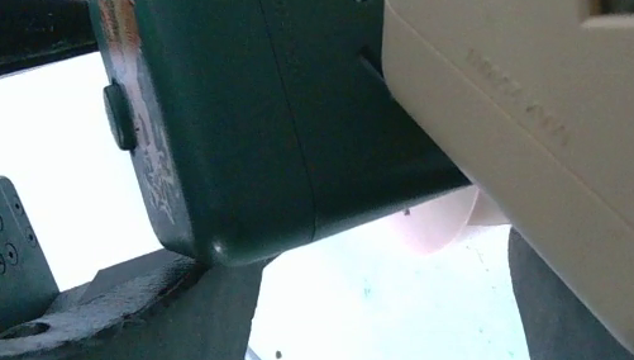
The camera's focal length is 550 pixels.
Prompt: what's the real distance the green block at (225, 55) to the surface at (428, 160)
Response: They're about 34 millimeters apart.

Prompt: what's the real distance the surface at (91, 146) to the surface at (109, 171)
Response: They're about 36 millimeters apart.

Prompt: what's the real distance the surface at (58, 148) to the surface at (94, 186)
Response: They're about 58 millimeters apart.

